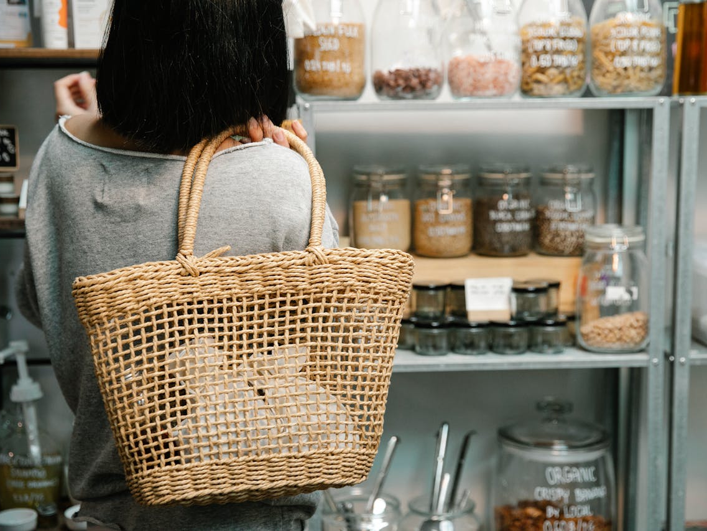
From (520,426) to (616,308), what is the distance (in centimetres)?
35

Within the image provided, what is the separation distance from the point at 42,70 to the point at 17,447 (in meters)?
0.82

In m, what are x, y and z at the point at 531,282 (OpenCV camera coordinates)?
(0.37, 0.04, 1.62)

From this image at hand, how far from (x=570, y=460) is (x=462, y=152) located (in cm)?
73

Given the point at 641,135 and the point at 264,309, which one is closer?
the point at 264,309

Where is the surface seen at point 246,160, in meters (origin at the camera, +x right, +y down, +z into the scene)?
(-0.11, -0.11, 0.81)

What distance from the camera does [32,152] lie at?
1.75 meters

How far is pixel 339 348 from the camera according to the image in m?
0.79

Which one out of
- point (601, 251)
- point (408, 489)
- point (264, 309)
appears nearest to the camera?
point (264, 309)

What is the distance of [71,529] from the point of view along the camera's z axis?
1615mm

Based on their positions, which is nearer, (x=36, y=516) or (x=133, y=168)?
(x=133, y=168)

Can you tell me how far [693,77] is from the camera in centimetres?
155

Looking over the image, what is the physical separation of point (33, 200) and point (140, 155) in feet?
0.51

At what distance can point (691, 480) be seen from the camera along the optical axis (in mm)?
1915

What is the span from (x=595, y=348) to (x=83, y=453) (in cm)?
105

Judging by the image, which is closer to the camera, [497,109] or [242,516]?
[242,516]

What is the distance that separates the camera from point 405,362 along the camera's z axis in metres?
1.52

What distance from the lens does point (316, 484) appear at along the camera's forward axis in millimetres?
789

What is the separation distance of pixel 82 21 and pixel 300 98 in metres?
0.44

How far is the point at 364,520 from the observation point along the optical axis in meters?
1.61

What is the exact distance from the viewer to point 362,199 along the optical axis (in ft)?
5.32

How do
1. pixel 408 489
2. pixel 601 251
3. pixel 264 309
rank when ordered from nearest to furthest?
pixel 264 309, pixel 601 251, pixel 408 489

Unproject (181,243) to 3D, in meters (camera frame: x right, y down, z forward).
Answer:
(-0.17, -0.02, 0.76)
